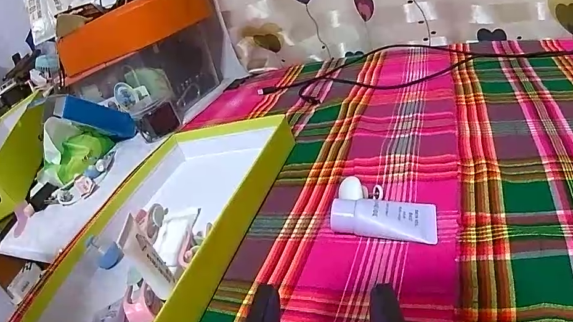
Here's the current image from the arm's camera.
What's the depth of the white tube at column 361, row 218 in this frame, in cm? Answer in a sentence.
The camera is separated from the white tube at column 361, row 218 by 23.8 cm.

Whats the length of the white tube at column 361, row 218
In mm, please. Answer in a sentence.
At full length, the white tube at column 361, row 218 measures close to 70 mm.

